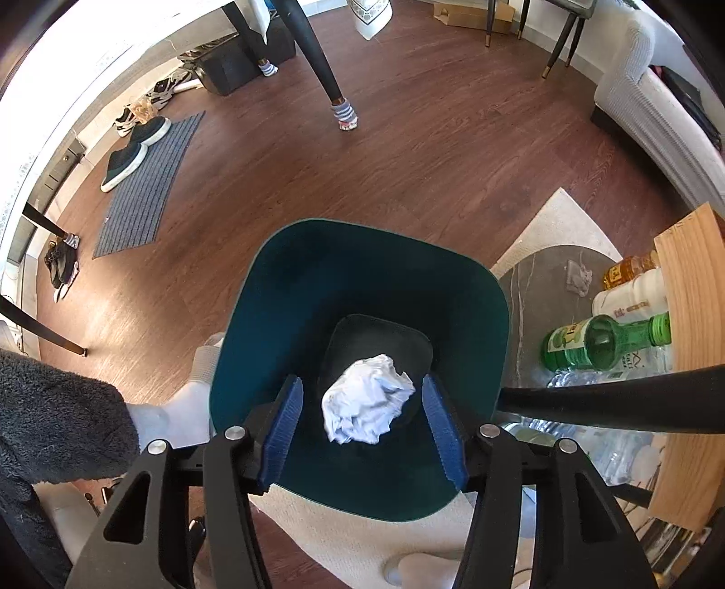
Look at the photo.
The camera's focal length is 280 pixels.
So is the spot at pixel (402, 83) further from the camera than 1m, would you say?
nope

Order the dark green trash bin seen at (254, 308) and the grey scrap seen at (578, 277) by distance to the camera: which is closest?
the dark green trash bin

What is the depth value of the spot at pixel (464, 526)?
0.384m

